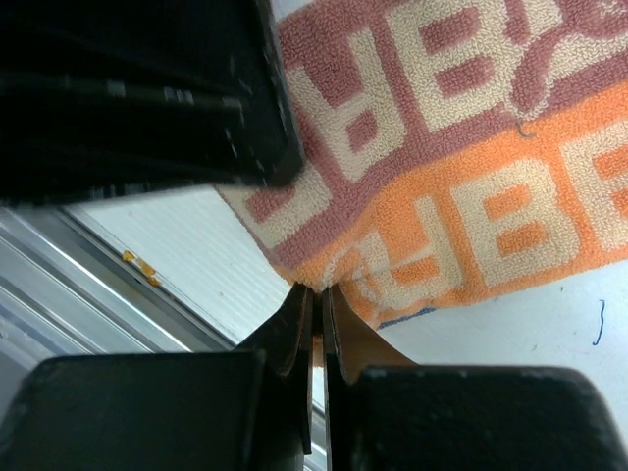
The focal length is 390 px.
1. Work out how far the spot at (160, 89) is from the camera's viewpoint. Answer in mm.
approx. 74 millimetres
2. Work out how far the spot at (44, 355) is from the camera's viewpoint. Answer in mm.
approx. 223 millimetres
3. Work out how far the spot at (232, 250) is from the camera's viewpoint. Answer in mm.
approx. 185 millimetres
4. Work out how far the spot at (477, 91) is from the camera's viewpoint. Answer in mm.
approx. 124 millimetres
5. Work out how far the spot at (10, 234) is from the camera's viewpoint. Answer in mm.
approx. 200 millimetres
